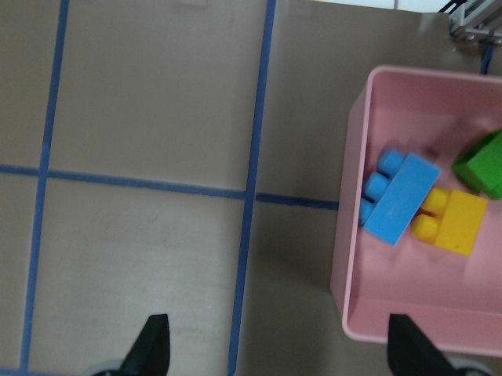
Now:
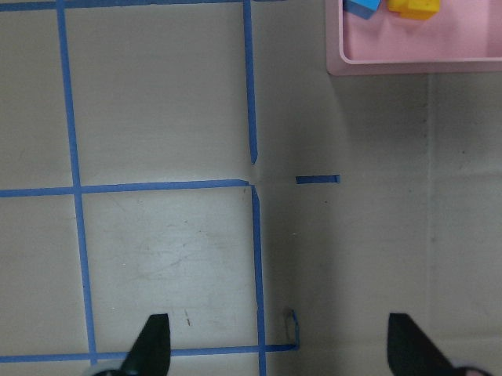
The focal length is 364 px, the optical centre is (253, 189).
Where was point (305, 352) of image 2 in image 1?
out of view
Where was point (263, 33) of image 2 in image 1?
[265, 237]
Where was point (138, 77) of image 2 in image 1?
[117, 265]
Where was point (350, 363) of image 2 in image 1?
out of view
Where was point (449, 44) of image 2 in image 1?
[478, 280]
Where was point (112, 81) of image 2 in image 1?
[87, 265]
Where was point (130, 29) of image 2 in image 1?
[118, 212]
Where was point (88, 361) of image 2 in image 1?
out of view
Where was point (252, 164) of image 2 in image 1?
out of view
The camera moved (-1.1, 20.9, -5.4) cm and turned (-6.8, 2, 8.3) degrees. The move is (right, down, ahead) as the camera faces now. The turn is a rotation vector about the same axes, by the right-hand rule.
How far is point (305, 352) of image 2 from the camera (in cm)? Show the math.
In image 1: out of view, so can't triangulate
Estimated depth ≈ 52.1 cm
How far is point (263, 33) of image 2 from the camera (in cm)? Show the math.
In image 1: (265, 237)
Lens distortion: small
Without the rotation = (265, 237) rotated by (6.8, -2, -8.3) degrees = (256, 192)
Shift in y = 192 − 33 = 159 px
Pixels from centre = 192 − 189 = 3 px
Depth = (focal length × move down − pixels from centre × move ahead) ÷ shift = (364 × 20.9 − 3 × (-5.4)) ÷ 159 = (7607.6 − (-16.2)) ÷ 159 = 7623.8 ÷ 159 = 47.9 cm
